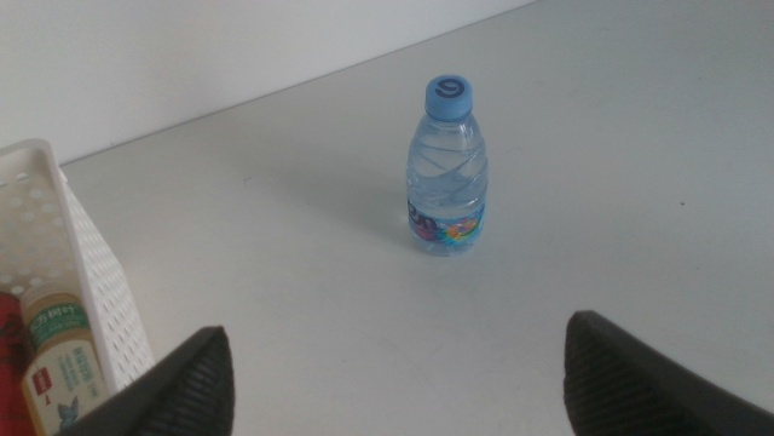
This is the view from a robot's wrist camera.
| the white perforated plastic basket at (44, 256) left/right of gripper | left |
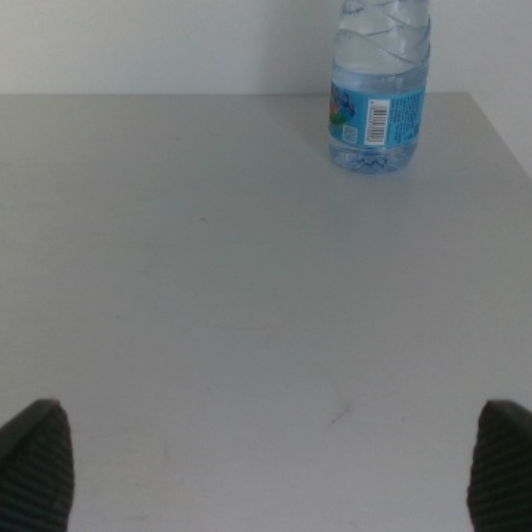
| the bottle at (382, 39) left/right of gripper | right |
